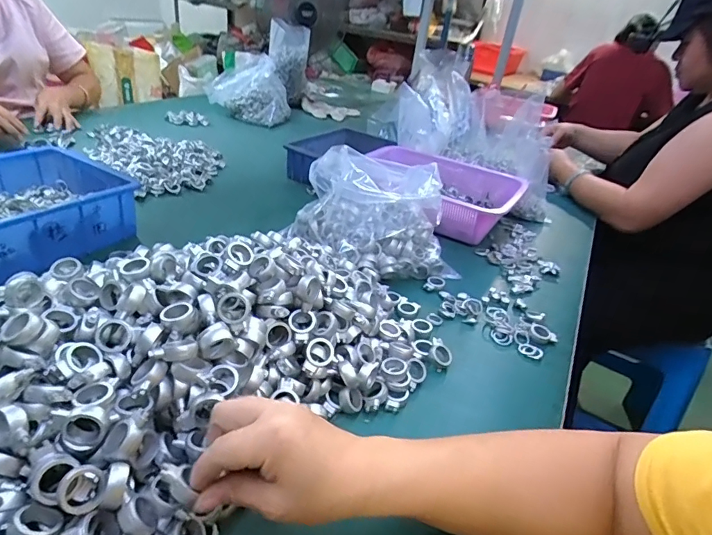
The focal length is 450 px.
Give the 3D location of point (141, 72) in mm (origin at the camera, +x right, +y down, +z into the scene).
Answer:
(-1161, -1056, 2434)

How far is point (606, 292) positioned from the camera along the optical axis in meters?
0.957

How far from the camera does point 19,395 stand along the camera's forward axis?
0.299m

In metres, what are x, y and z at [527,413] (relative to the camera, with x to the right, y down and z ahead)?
(0.178, 0.152, 0.467)

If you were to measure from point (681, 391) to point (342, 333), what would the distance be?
997 millimetres

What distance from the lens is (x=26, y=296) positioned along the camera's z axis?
0.363 m

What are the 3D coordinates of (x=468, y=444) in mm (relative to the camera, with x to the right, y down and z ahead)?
(81, 128, 325)

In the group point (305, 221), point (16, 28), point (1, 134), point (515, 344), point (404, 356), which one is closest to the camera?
point (404, 356)

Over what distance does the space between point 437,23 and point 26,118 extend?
1801mm

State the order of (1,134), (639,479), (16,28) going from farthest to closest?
1. (16,28)
2. (1,134)
3. (639,479)

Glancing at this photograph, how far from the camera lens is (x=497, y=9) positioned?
197.9cm

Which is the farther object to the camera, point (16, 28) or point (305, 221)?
point (16, 28)

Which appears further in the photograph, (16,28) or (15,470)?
(16,28)

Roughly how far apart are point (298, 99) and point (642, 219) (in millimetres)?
1034

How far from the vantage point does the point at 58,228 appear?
0.561 metres

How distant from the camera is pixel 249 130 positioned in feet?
4.032

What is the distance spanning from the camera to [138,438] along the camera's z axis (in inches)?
11.51

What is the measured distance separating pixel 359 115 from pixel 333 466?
130.1cm

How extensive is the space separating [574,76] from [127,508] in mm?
1845

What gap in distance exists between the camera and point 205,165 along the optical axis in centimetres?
91.4

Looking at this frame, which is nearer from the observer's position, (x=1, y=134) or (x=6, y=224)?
(x=6, y=224)

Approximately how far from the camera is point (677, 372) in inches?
40.37

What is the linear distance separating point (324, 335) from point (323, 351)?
0.059 feet
